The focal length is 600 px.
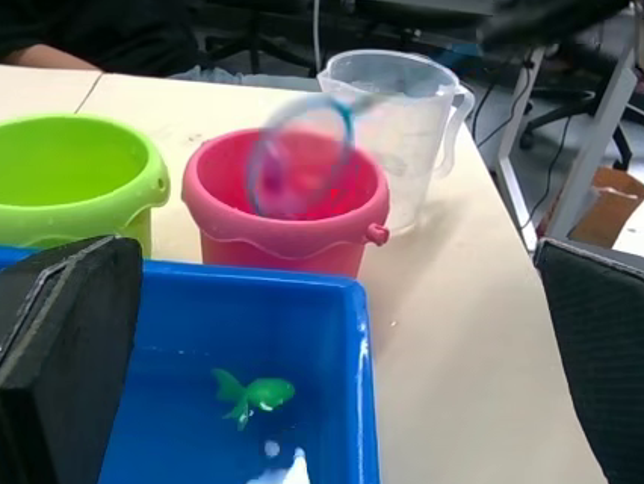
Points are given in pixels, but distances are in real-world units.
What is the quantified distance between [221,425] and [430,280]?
19.8 cm

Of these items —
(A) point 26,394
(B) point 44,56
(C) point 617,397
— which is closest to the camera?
(A) point 26,394

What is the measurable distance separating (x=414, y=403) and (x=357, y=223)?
10.3 centimetres

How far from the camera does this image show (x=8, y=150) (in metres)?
0.34

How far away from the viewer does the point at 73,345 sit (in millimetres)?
67

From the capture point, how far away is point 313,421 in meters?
0.28

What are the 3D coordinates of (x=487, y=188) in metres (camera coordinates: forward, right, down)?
(0.536, 0.148, -0.047)

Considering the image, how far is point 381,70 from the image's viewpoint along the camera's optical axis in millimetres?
433

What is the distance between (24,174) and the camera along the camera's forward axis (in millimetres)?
349

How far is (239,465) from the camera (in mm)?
255

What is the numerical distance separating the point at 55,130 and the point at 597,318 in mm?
342

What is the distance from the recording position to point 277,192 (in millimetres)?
349

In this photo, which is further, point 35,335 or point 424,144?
point 424,144

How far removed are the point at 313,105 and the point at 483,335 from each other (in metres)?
0.18

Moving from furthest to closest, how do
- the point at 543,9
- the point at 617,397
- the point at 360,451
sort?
the point at 543,9 > the point at 360,451 > the point at 617,397

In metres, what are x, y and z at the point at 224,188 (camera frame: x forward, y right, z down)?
(0.343, -0.056, -0.030)

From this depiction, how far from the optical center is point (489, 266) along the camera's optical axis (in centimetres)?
43.8

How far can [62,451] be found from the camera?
0.06m

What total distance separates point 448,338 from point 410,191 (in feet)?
0.41

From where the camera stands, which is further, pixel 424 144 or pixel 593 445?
pixel 424 144

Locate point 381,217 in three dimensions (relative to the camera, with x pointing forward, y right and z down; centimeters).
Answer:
(30.5, 3.0, -1.2)
